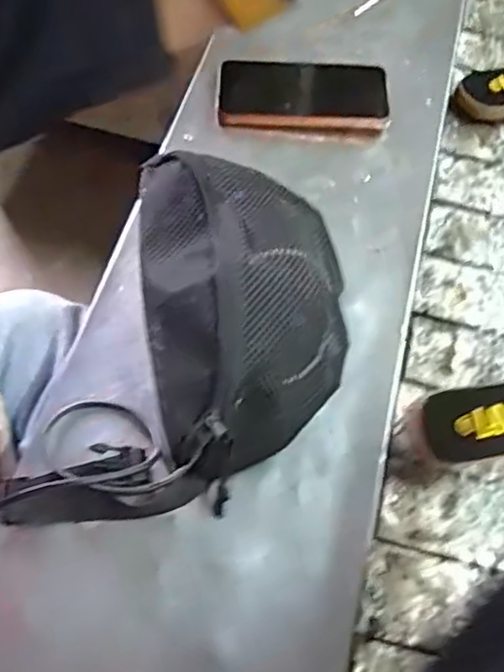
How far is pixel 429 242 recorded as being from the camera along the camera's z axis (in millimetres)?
599

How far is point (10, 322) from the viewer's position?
21.23 inches

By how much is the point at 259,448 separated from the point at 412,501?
131mm

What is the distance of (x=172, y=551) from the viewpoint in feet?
1.37

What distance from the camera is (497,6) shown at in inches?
30.47

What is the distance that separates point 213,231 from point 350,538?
0.23 metres

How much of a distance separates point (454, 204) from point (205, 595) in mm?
424

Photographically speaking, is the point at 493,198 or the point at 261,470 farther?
the point at 493,198

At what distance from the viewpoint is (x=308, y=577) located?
41.4 centimetres

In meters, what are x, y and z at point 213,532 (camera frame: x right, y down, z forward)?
(-0.026, 0.132, 0.426)

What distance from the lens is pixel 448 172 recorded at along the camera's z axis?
63.8 cm

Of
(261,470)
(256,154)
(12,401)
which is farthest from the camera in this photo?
(256,154)

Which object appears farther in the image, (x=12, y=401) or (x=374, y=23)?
(x=374, y=23)

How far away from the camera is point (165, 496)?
42.6 centimetres

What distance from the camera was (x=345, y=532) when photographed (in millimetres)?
429

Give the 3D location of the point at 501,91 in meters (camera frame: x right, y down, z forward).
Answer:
(0.251, -0.246, 0.672)

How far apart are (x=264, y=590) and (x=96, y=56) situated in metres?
0.32

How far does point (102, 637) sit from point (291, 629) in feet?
0.39

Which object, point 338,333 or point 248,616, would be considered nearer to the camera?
point 248,616

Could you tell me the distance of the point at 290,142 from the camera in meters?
0.62

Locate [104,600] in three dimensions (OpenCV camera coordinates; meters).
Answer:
(-0.095, 0.170, 0.404)

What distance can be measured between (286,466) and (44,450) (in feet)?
0.56

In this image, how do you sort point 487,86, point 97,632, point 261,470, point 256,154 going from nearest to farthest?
1. point 97,632
2. point 261,470
3. point 256,154
4. point 487,86
